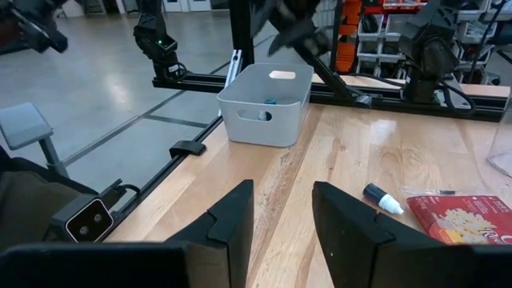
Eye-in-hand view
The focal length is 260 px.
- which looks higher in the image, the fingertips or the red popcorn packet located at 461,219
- The fingertips.
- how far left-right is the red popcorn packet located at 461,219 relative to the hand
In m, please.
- Right: 0.209 m.
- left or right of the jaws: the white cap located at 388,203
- Right.
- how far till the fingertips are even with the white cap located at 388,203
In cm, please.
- About 16.4 cm.
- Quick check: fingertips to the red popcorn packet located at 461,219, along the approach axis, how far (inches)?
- About 5.3 in.
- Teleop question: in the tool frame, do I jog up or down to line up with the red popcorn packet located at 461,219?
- Down.
